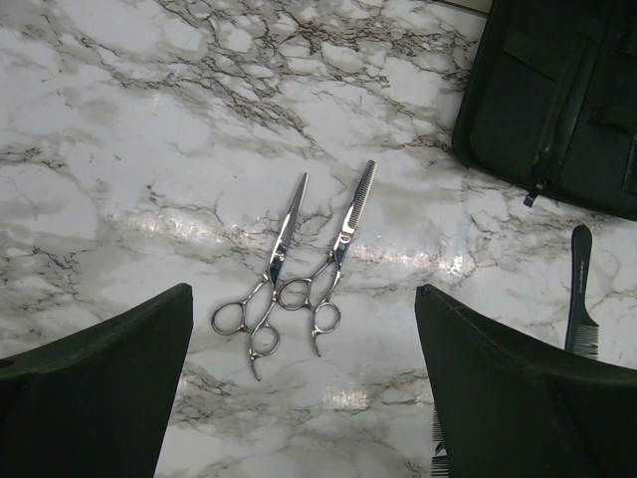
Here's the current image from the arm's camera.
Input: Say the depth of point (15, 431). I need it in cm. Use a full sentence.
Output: Looking through the camera, point (15, 431) is about 6.3 centimeters away.
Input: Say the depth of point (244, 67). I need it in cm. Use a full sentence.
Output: Looking through the camera, point (244, 67) is about 32.8 centimeters away.
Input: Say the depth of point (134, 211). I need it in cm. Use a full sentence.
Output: Looking through the camera, point (134, 211) is about 30.1 centimeters away.
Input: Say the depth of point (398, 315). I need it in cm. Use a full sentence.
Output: Looking through the camera, point (398, 315) is about 33.1 centimeters away.
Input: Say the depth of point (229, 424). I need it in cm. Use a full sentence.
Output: Looking through the camera, point (229, 424) is about 29.8 centimeters away.
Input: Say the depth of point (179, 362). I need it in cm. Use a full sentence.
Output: Looking through the camera, point (179, 362) is about 13.4 centimeters away.
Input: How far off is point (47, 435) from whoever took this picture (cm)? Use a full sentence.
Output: From the look of it, point (47, 435) is 7.0 centimeters from the camera.
